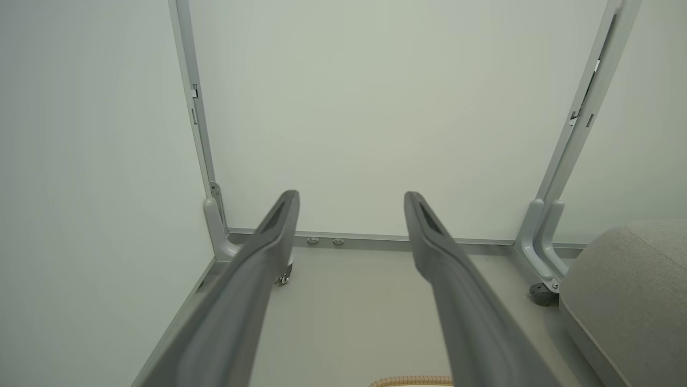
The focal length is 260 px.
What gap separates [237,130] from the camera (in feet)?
2.144

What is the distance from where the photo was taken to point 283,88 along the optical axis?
24.03 inches

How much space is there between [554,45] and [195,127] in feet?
2.654

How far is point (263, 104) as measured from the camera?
0.626m

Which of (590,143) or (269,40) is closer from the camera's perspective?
(269,40)

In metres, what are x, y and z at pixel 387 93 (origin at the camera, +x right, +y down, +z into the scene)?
(0.102, -0.217, 0.618)

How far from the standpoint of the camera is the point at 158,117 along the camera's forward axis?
0.438 meters

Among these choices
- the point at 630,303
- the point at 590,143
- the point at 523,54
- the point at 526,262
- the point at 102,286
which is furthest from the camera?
the point at 526,262

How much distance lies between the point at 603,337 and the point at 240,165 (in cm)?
85.7

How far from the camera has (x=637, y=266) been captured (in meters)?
0.425

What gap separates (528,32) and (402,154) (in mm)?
380

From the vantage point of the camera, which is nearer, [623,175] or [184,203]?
[184,203]

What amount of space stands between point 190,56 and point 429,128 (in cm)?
57.2

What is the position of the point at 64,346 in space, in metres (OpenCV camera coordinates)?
(-0.337, 0.193, 0.292)

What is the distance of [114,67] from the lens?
344mm

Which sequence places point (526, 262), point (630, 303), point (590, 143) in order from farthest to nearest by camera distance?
point (526, 262) > point (590, 143) > point (630, 303)

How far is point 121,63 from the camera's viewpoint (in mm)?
353

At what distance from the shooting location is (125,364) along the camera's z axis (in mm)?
387

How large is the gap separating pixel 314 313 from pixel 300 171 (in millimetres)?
356

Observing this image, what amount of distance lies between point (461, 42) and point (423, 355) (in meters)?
0.681

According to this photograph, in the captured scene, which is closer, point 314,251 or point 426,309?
point 426,309

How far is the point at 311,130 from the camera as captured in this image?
65.6 centimetres

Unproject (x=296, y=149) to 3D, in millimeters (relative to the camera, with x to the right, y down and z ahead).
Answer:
(-120, -94, 678)
